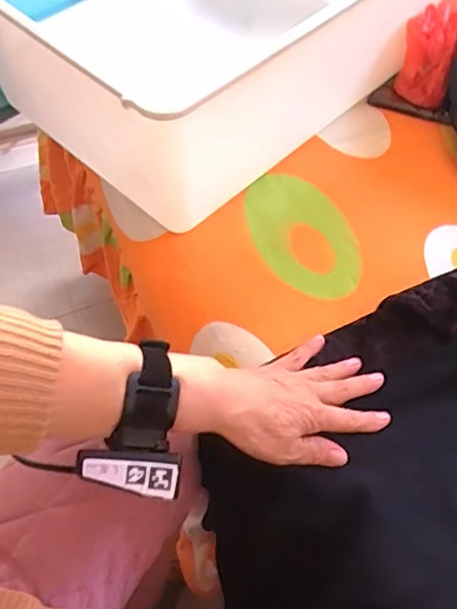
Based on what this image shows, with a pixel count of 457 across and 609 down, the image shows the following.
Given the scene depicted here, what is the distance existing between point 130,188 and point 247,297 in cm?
19.7

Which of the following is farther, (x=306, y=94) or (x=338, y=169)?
(x=338, y=169)

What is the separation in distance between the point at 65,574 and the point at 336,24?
0.539 metres

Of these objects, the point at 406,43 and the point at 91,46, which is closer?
the point at 406,43

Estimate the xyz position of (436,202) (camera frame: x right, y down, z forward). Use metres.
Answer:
(0.243, -0.119, 0.645)

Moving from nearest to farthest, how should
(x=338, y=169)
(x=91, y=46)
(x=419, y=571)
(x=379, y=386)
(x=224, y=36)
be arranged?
(x=419, y=571)
(x=379, y=386)
(x=338, y=169)
(x=91, y=46)
(x=224, y=36)

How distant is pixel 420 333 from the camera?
517 mm

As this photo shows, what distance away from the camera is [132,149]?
0.546 meters

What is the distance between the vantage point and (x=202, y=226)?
62.1 cm

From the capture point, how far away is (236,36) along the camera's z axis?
994mm

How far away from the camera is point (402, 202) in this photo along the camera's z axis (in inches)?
25.36

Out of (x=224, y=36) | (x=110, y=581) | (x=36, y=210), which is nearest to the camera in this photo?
(x=110, y=581)

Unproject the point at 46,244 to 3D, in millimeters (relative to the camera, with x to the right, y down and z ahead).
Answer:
(-408, -135, 1270)

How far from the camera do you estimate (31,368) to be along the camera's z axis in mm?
325

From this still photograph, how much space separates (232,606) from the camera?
509mm

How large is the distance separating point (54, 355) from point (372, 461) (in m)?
0.261

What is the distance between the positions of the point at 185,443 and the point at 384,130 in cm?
47.3

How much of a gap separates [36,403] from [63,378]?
21 millimetres

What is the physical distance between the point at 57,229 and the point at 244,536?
92.1 centimetres

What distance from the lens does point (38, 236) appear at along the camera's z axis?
1.272 meters

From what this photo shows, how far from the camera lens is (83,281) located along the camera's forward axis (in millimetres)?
1116

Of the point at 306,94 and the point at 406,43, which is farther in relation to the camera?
the point at 406,43

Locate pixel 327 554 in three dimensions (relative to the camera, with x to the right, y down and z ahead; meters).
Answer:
(0.074, 0.186, 0.416)
